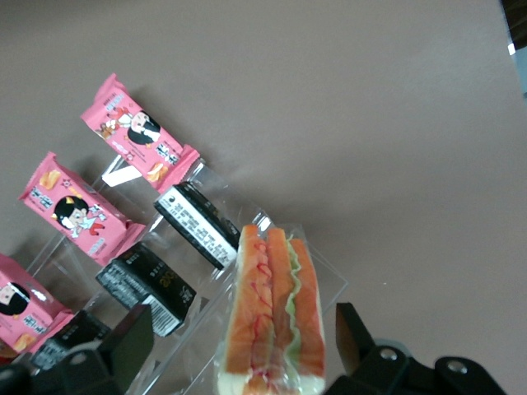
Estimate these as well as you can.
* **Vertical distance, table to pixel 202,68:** 0 inches
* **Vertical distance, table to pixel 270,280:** 8 inches
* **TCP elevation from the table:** 9 inches
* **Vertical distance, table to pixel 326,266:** 0 inches
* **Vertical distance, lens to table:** 15 inches
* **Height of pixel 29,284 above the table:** 2 inches
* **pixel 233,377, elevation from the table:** 10 inches
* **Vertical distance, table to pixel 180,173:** 2 inches
